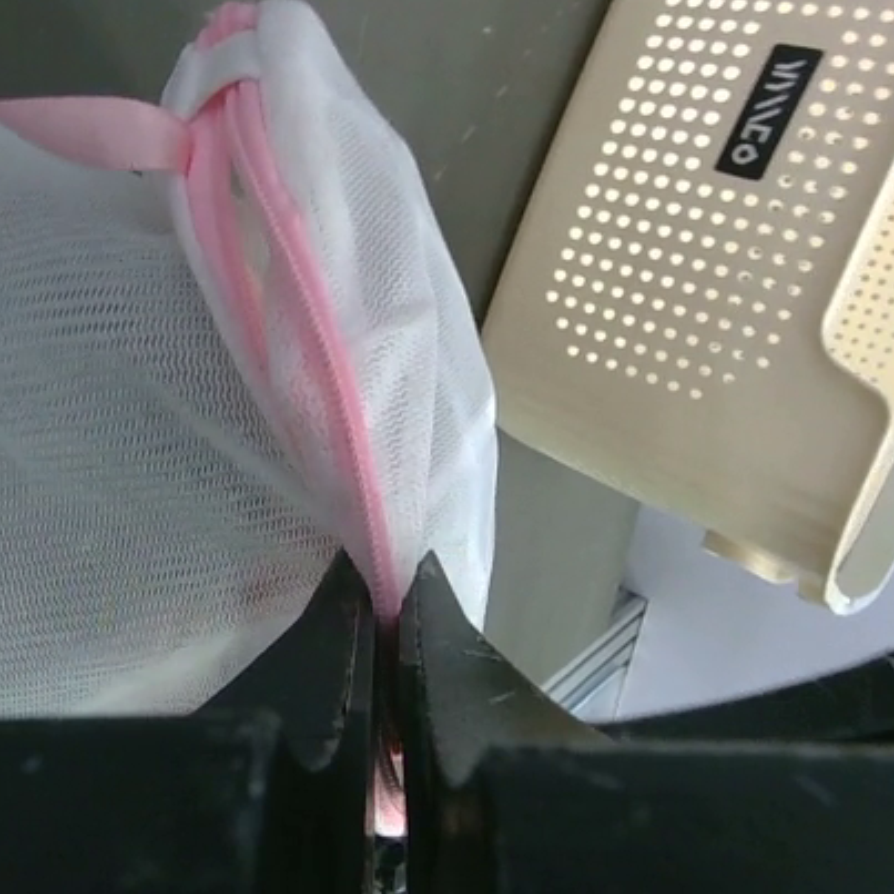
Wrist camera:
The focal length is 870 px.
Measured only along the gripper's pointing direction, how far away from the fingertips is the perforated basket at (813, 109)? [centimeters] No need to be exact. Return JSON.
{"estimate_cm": 25}

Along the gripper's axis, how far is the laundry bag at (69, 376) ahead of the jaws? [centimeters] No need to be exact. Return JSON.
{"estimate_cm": 2}

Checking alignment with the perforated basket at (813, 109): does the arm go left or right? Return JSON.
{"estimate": "right"}

